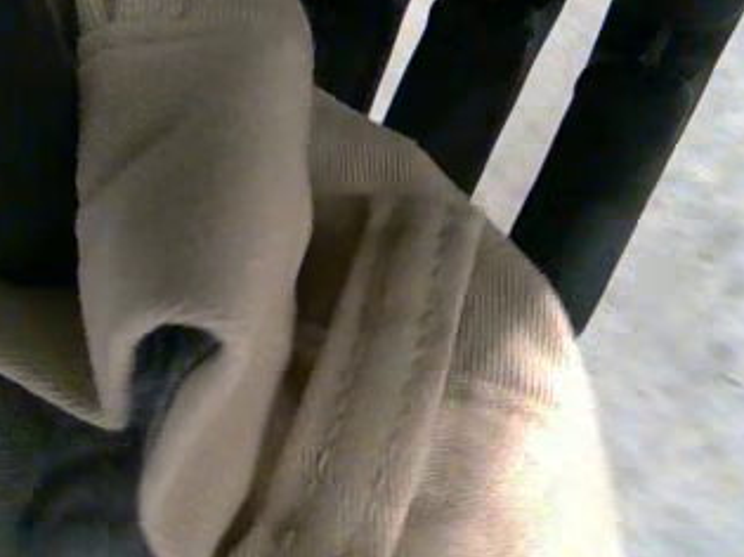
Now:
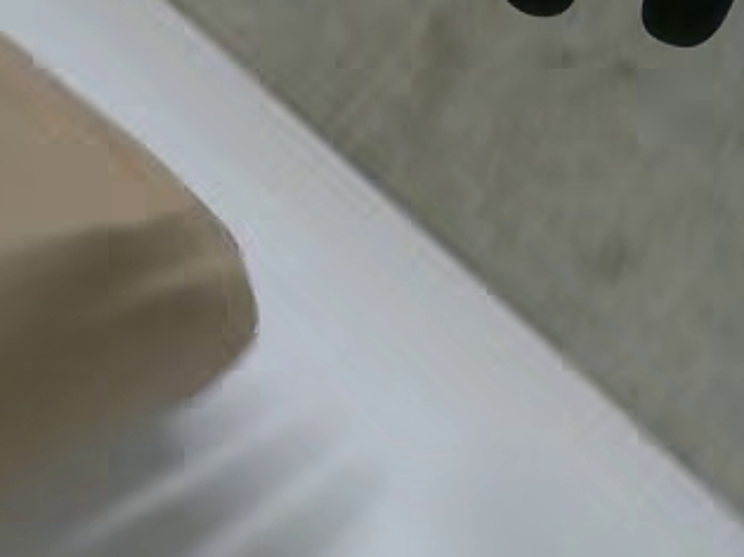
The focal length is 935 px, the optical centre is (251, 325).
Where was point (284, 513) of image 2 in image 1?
out of view
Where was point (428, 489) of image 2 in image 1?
out of view
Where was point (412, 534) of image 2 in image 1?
out of view
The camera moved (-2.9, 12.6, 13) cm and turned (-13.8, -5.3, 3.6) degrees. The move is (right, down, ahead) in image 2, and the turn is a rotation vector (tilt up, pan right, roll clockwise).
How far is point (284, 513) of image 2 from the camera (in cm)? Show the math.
In image 1: out of view, so can't triangulate
Estimated depth ≈ 30.8 cm
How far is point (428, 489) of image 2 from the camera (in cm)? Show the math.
In image 1: out of view, so can't triangulate
Estimated depth ≈ 38.0 cm
